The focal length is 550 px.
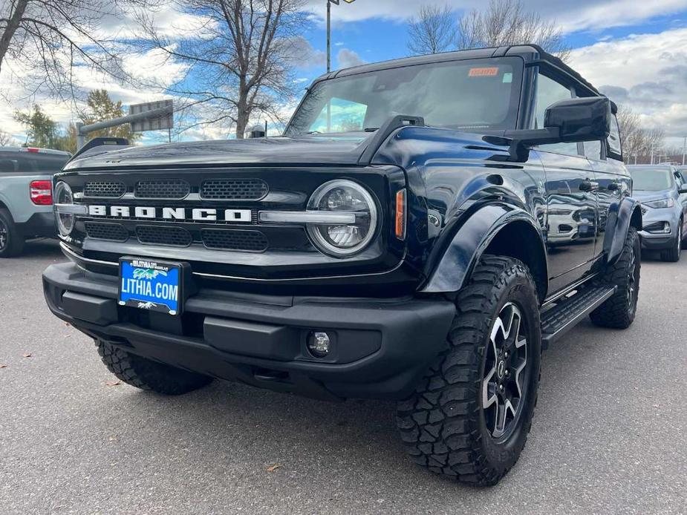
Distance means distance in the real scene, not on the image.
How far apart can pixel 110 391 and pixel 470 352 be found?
2.28 metres

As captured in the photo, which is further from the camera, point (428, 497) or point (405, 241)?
point (428, 497)

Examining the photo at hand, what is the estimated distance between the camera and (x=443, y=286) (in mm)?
1886

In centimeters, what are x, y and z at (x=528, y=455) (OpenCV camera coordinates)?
(84, 90, 251)

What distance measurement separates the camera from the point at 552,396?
3.20 m

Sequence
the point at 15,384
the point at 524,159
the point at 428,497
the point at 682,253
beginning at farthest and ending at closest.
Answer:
1. the point at 682,253
2. the point at 15,384
3. the point at 524,159
4. the point at 428,497

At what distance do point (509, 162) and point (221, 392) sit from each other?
6.64ft

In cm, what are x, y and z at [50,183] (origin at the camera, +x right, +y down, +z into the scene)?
(-422, -106, 798)

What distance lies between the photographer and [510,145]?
2.58 m

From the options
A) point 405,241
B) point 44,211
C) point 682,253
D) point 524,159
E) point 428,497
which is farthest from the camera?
point 682,253

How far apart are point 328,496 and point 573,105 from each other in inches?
75.1

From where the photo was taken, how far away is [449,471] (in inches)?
83.0

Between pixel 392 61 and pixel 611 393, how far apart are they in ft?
7.81

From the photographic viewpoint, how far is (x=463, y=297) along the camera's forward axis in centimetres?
205

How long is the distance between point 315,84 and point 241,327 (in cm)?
247

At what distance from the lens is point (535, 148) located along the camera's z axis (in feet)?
9.24

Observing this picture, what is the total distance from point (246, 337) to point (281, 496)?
2.38 feet

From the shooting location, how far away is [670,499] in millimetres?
2143

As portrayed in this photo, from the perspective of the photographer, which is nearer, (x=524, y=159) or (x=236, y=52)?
(x=524, y=159)

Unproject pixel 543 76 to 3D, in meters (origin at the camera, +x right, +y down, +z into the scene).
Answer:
(1.12, -1.02, 3.12)

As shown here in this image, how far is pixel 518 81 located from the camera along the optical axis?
2945 millimetres

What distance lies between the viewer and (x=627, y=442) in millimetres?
2621
